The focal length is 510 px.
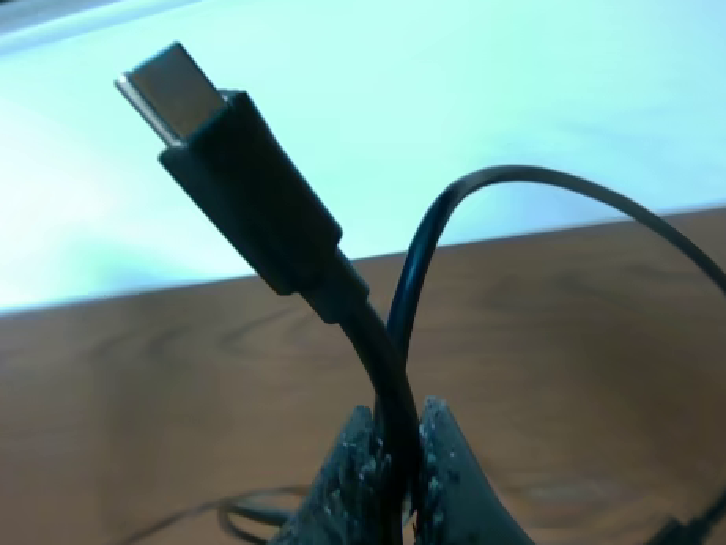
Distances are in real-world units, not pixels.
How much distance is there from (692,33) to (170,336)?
0.676 m

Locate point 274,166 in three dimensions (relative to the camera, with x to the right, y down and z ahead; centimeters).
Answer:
(-1.3, -1.5, 7.5)

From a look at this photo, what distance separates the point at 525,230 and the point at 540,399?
0.730ft

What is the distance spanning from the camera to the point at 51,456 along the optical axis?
62.9 cm

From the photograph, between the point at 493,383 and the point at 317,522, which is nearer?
the point at 317,522

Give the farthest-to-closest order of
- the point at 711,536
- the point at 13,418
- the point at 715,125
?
the point at 13,418 > the point at 715,125 > the point at 711,536

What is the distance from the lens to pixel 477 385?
529 mm

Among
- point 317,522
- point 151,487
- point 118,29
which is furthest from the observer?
point 151,487

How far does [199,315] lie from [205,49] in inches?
14.20

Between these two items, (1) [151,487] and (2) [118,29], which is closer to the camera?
(2) [118,29]

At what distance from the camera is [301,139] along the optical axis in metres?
0.541

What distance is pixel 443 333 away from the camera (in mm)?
580

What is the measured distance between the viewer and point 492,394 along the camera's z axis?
0.519m

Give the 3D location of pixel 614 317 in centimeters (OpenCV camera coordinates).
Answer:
(26.9, 4.8, 53.1)

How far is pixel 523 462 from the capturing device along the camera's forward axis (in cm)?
47.1

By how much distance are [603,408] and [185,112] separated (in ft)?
1.661

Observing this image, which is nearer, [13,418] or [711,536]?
[711,536]

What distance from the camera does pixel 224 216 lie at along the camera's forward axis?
0.073m

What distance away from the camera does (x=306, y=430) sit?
55.4 centimetres

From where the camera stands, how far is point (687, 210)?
58.5 centimetres

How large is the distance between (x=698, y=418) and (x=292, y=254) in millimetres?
506

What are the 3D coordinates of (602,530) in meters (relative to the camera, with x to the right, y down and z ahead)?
(0.202, 0.218, 0.419)

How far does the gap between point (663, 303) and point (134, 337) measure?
26.07 inches
